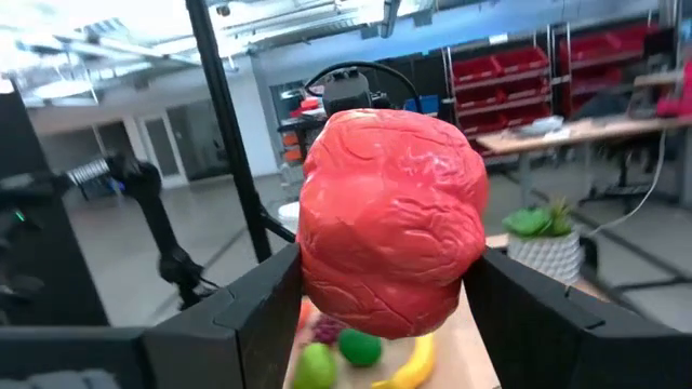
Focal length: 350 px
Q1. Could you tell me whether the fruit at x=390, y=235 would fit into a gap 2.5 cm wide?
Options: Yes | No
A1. No

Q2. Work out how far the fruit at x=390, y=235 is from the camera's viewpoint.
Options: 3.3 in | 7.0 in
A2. 3.3 in

